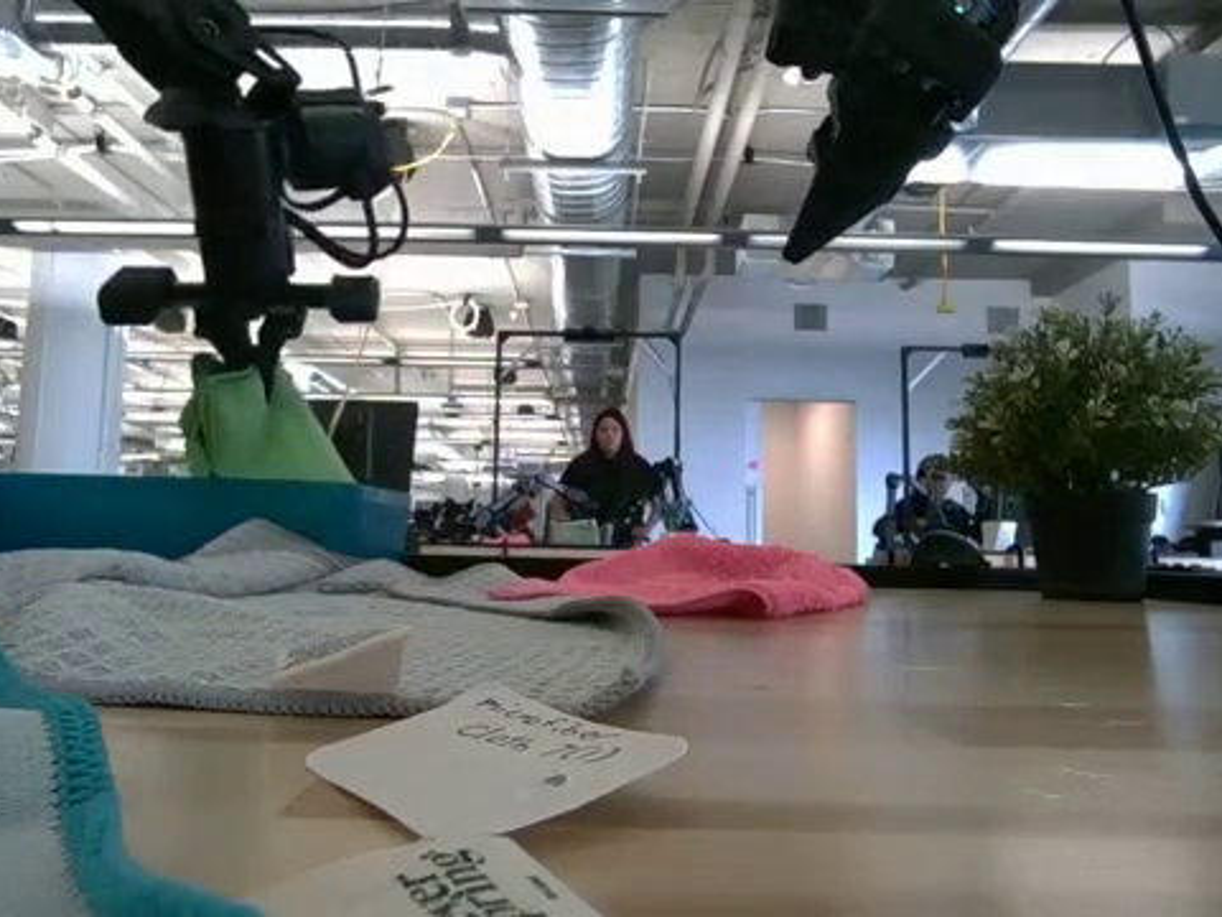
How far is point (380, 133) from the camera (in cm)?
59.1
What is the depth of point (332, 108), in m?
0.577
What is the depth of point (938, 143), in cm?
38.7
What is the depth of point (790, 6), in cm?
42.2
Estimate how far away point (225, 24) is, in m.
0.518
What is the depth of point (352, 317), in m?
0.591
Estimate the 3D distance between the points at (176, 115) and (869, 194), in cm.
40.8
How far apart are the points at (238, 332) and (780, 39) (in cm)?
40.8
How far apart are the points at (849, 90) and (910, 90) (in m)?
0.027
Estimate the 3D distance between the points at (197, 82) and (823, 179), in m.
0.399
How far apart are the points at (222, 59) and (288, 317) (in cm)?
16.8
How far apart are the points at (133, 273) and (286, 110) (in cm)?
15.5
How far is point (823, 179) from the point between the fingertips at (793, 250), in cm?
4.6
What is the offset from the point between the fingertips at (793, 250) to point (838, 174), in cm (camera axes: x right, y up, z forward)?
1.3, 2.8, -3.9
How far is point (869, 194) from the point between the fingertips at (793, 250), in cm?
5.2
